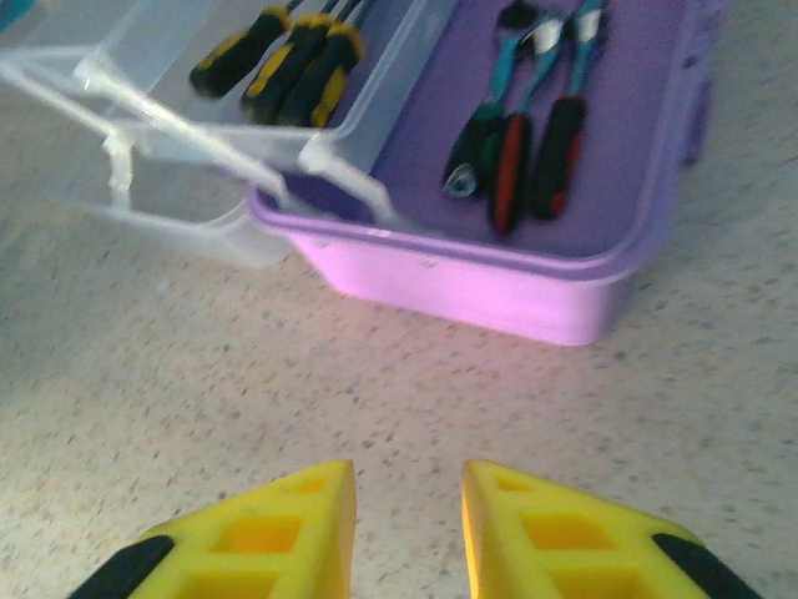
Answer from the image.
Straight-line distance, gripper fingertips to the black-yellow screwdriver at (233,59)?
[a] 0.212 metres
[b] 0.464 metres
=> a
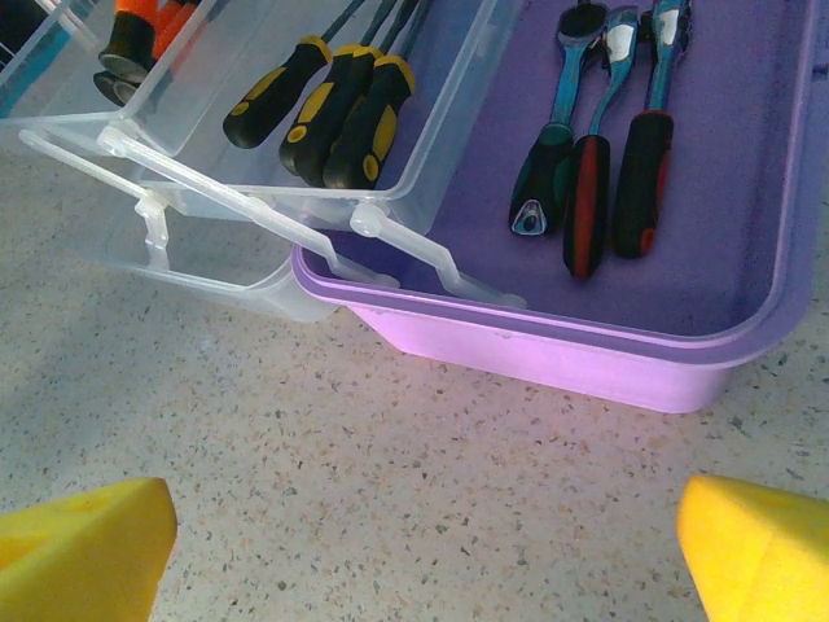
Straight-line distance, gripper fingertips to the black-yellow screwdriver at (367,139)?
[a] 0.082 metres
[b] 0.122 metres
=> b
